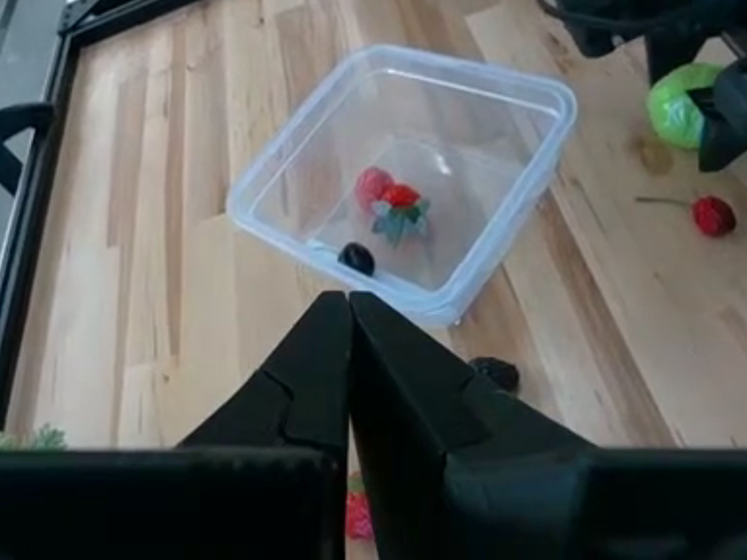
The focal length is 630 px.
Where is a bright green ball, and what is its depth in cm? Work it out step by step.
Position in the image: (677, 120)
Endpoints: (667, 141), (690, 63)
Size in the image = √((690 − 667)² + (141 − 63)²) = 81 px
Real size ≈ 4.7 cm
Distance from the camera = focal length × real size ÷ size in the image = 630 × 4.7 ÷ 81 = 36.6 cm
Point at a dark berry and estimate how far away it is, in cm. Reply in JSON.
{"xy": [357, 250], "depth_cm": 40.2}
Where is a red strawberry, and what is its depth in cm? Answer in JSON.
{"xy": [375, 180], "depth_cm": 44.4}
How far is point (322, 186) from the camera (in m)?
0.45
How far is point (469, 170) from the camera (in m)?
0.43
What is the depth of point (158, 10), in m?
0.71
